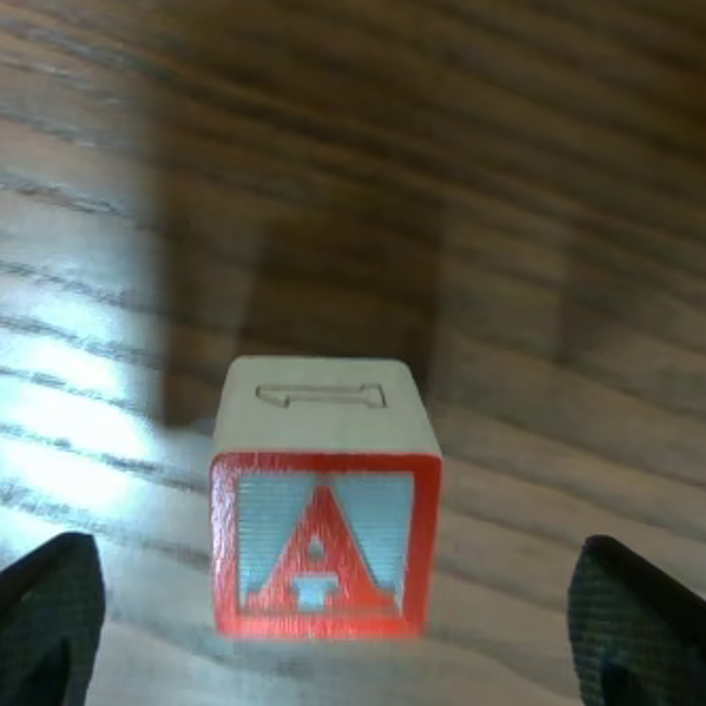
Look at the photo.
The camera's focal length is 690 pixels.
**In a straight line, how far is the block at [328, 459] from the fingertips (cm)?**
1.9 centimeters

